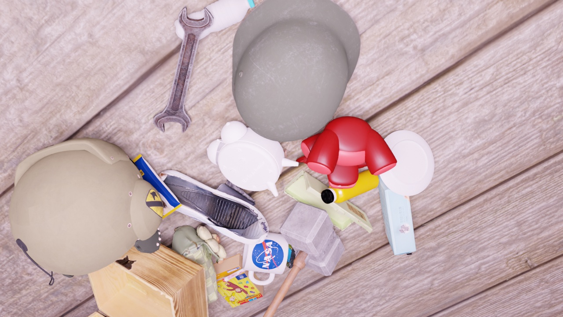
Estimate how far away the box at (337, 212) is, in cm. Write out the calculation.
Edge pixels: (292, 180), (370, 232)
True size ~ 20.6 cm
Size in the image = sqrt((370 - 292)**2 + (232 - 180)**2) = 94 px
Focal length ~ 400 px
Distance from the camera = focal length * true size / size in the image = 400 * 20.6 / 94 = 87.7 cm
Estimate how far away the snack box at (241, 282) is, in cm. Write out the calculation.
Edge pixels: (225, 259), (245, 303)
True size ~ 12.2 cm
Size in the image = sqrt((245 - 225)**2 + (303 - 259)**2) = 48 px
Distance from the camera = focal length * true size / size in the image = 400 * 12.2 / 48 = 101.7 cm
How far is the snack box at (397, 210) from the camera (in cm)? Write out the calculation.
Edge pixels: (383, 181), (394, 254)
True size ~ 16.2 cm
Size in the image = sqrt((394 - 383)**2 + (254 - 181)**2) = 74 px
Distance from the camera = focal length * true size / size in the image = 400 * 16.2 / 74 = 87.6 cm
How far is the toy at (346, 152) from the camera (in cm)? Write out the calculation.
Edge pixels: (317, 172), (376, 131)
True size ~ 13.7 cm
Size in the image = sqrt((376 - 317)**2 + (172 - 131)**2) = 72 px
Distance from the camera = focal length * true size / size in the image = 400 * 13.7 / 72 = 76.1 cm
